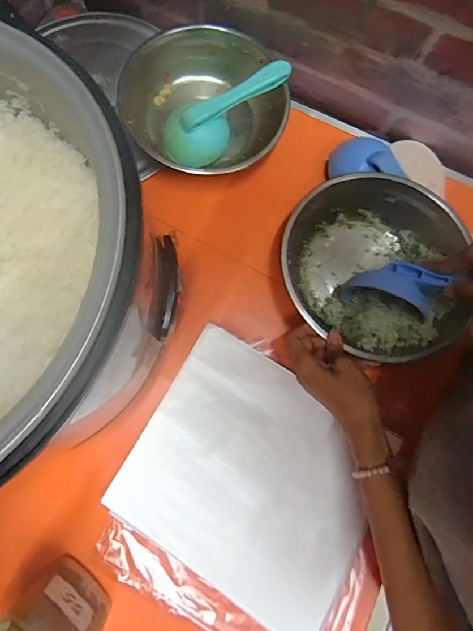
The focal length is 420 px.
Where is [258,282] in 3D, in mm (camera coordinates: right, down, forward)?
(28, -58, 602)

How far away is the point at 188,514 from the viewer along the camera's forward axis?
0.544 m

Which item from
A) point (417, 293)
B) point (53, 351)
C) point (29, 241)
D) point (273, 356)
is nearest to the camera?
point (53, 351)

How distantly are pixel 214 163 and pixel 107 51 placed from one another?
0.997ft

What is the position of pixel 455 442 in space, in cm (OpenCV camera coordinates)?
(16.1, 8.7, 35.4)

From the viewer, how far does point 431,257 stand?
1.858 ft

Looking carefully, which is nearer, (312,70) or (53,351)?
(53,351)

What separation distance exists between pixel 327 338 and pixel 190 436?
0.208 meters

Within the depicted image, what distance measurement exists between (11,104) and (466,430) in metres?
0.467

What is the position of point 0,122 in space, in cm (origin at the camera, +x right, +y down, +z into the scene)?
(-23.3, -19.3, 36.4)

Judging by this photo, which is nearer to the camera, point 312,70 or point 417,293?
point 417,293

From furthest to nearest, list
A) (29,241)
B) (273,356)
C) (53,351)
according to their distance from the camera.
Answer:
(273,356), (29,241), (53,351)

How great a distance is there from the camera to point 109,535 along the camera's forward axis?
0.538 m

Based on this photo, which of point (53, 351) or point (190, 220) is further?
point (190, 220)

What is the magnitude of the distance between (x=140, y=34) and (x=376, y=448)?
27.19 inches

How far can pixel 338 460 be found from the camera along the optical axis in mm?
550

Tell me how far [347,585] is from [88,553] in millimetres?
301

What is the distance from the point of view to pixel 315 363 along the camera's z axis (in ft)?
1.550

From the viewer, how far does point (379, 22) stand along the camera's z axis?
464 mm

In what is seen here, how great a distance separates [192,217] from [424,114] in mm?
358

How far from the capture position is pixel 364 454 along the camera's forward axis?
43.4cm

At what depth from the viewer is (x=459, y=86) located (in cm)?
50.5

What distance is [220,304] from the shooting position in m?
0.585
